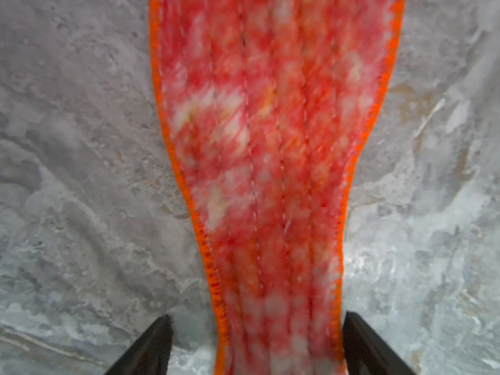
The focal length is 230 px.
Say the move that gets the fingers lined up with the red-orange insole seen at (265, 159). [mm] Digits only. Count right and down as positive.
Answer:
(3, -62)
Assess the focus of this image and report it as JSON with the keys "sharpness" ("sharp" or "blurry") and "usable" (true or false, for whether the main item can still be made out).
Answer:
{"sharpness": "blurry", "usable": true}
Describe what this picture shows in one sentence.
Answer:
A long, mottled red and white padded item with stitched lines and bright orange edging, wider at the top and narrower lower down, lies on a grey marbled surface, with dark gripper fingertips at the bottom of the view.
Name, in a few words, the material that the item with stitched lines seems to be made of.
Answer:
Soft, fuzzy fabric
